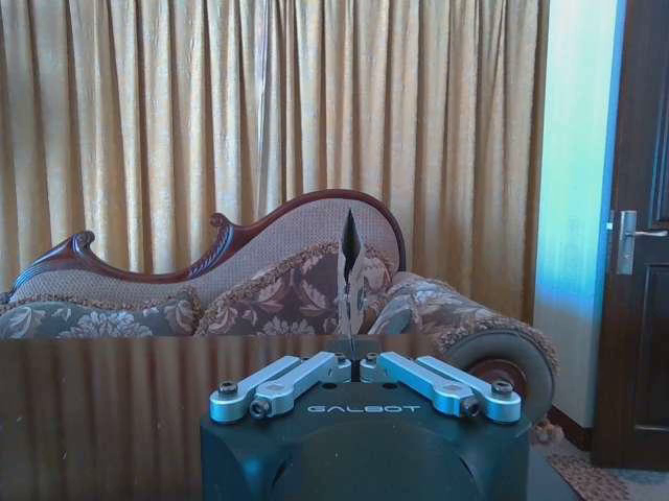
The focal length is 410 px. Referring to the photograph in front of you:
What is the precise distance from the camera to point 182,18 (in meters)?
2.138

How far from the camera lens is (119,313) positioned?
4.935 ft

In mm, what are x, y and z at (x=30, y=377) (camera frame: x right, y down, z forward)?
(-334, 139, 451)

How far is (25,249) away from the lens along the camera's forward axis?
2.196 m

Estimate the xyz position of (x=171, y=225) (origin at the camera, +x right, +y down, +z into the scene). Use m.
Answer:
(-0.861, -0.148, 2.217)

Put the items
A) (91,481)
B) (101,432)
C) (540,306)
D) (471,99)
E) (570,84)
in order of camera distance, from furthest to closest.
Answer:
(471,99), (540,306), (570,84), (101,432), (91,481)

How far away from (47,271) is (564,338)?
2.230 metres

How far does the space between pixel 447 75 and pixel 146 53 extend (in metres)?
1.645

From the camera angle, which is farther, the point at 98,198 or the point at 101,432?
the point at 98,198

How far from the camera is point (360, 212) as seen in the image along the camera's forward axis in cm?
174.5

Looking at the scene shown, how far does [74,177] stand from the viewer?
2186 millimetres

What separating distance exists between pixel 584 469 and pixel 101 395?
180.7cm

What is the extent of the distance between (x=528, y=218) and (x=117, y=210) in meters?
2.334

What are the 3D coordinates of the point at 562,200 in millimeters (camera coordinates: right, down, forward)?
(1045, -235, 1827)

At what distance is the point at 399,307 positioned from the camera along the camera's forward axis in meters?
1.045

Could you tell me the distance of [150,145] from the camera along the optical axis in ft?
7.162

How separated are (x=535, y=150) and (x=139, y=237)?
229.8 cm

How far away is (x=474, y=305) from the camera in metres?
1.146

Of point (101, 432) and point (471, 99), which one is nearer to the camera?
point (101, 432)

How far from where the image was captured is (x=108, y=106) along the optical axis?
2.147 metres

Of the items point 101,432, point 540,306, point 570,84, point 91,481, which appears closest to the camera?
point 91,481

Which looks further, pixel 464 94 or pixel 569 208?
pixel 464 94

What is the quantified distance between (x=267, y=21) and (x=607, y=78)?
5.355 ft
